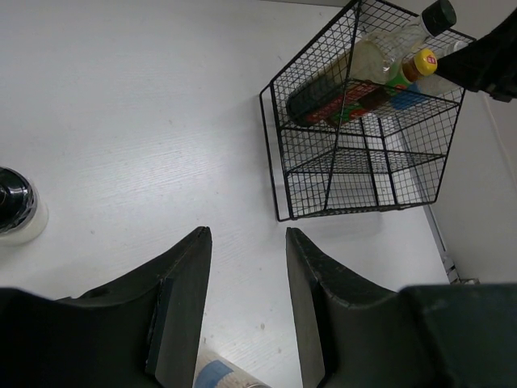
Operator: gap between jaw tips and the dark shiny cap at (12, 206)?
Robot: 0.221m
